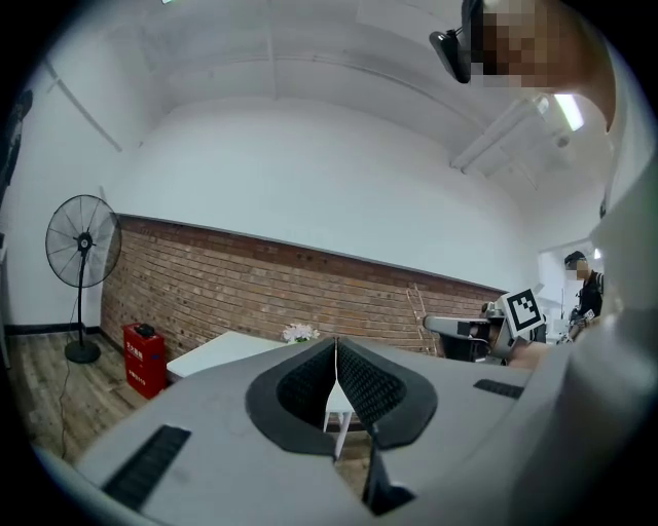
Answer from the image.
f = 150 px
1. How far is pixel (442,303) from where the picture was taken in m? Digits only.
1.21
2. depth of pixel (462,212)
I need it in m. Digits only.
1.26
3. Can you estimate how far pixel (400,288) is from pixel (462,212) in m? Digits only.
1.06
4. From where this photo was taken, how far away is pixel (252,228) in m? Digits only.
0.95
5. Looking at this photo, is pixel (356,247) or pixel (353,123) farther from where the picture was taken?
pixel (353,123)
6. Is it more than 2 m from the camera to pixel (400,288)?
no
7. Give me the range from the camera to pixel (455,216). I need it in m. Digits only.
1.23
